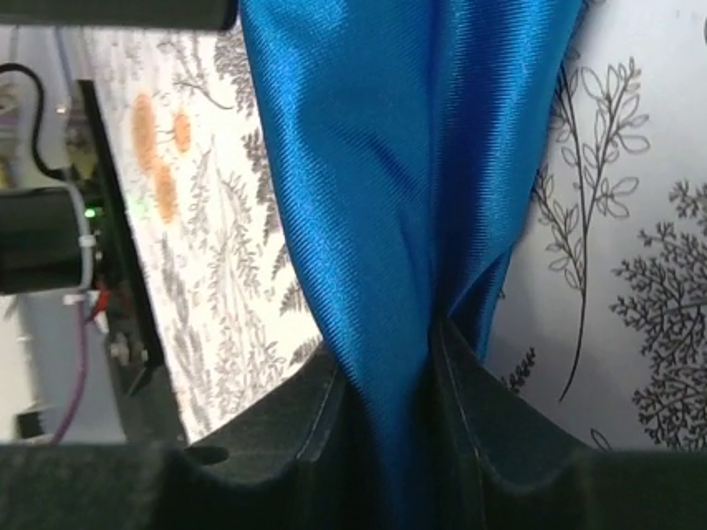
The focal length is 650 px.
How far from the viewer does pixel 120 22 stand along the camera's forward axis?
124 millimetres

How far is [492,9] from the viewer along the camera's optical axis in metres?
0.111

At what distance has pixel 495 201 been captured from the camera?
12.0cm

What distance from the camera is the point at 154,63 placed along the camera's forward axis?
0.312 metres

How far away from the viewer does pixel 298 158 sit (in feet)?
0.350

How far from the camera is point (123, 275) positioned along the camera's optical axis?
0.381 m

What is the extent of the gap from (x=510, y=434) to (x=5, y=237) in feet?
1.178

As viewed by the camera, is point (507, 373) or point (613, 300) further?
point (507, 373)

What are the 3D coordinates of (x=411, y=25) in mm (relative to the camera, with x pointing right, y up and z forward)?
(10, 41, 111)

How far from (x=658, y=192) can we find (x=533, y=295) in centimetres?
3.5

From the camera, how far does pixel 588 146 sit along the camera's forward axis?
0.384 feet

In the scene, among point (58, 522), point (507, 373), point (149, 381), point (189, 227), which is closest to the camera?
point (58, 522)

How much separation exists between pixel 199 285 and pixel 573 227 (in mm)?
204

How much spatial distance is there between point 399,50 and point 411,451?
0.230 feet

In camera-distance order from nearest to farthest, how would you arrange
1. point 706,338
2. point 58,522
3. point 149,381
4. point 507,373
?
point 58,522 < point 706,338 < point 507,373 < point 149,381

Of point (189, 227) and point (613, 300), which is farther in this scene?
point (189, 227)

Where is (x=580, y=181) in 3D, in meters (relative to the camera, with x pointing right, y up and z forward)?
(0.043, 0.016, 0.120)

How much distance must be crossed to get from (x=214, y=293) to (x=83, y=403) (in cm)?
31.3

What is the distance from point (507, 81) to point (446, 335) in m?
0.049

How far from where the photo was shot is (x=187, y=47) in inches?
10.80

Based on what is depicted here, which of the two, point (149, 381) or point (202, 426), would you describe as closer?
point (202, 426)

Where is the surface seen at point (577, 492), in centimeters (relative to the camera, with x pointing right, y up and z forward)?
(1.3, -1.4, 3.8)

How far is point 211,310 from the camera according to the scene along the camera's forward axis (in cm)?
28.5
